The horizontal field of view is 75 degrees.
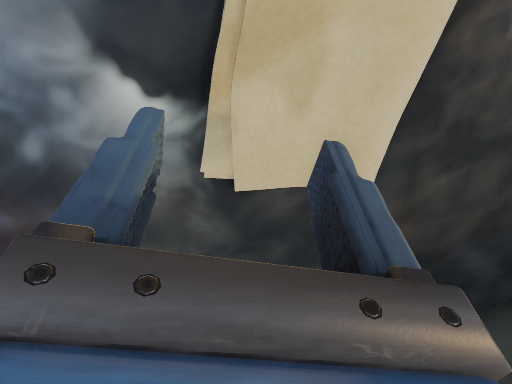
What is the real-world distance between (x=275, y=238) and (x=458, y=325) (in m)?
0.201

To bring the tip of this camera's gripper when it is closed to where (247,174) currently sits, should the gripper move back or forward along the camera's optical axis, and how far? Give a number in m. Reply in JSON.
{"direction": "forward", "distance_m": 0.061}

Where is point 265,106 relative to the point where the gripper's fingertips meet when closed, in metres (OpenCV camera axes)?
(0.012, -0.029, 0.034)

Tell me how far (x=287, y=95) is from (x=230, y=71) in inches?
1.39

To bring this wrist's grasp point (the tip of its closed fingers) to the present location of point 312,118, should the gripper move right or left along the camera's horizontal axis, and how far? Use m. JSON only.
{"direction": "right", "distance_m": 0.040}

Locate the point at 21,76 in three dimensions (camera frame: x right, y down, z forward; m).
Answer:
(-0.110, -0.054, 0.156)

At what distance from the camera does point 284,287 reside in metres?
0.066

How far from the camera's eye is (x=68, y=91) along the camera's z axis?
0.165 m

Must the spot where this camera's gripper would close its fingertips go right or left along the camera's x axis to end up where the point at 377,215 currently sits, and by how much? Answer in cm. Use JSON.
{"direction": "right", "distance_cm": 4.6}

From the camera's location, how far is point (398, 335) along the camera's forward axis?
0.063 metres

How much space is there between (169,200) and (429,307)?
17.8cm

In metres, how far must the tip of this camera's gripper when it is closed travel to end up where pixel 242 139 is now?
0.045

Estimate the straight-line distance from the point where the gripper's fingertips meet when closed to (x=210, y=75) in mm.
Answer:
52

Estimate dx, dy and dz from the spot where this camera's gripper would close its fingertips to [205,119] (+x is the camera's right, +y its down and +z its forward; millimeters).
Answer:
(-22, -23, 38)

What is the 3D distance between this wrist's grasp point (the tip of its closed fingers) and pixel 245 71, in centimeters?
4.7

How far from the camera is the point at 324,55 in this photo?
0.581ft

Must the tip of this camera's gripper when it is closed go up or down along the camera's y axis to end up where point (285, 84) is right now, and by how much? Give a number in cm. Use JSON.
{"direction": "up", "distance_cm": 4.0}

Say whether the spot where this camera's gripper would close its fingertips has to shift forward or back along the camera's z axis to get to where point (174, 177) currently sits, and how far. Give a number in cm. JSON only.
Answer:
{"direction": "forward", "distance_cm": 5.7}

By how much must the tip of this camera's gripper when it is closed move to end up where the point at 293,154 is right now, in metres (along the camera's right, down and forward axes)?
(0.030, -0.006, 0.059)

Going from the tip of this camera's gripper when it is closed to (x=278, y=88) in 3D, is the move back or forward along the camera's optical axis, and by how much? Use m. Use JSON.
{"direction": "forward", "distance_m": 0.029}
